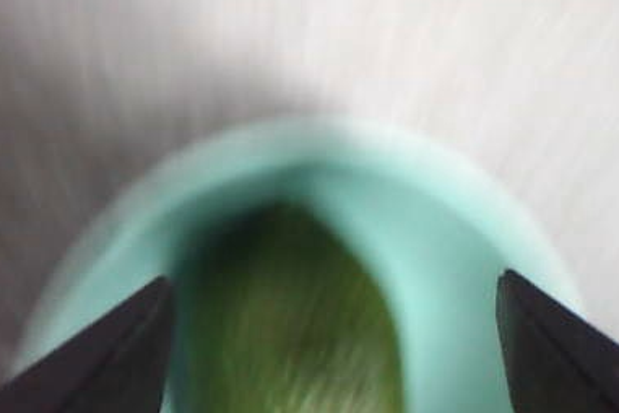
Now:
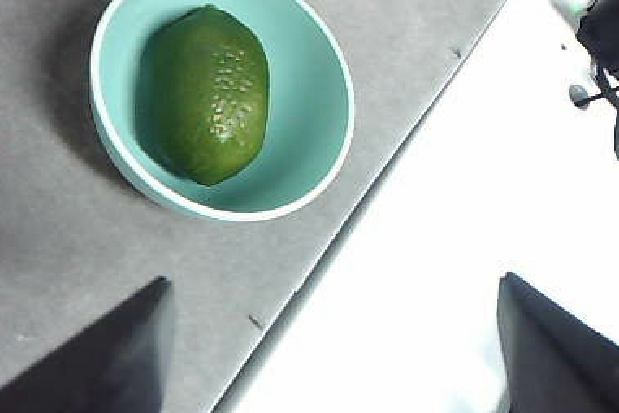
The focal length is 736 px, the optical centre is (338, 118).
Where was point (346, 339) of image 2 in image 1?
out of view
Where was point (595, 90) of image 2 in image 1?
out of view
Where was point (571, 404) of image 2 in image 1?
on the gripper
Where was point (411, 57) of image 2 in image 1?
out of view
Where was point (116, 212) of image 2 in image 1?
out of view
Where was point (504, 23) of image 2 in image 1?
out of view
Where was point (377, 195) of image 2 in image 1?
out of view
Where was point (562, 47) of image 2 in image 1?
out of view
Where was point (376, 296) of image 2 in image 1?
out of view
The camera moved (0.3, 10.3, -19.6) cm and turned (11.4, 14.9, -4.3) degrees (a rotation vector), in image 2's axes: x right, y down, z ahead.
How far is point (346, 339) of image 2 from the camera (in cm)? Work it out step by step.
Same point in image 1: out of view, so can't triangulate
Estimated depth ≈ 37.1 cm
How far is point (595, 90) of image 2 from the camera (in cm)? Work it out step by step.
Same point in image 1: out of view, so can't triangulate
Estimated depth ≈ 53.7 cm
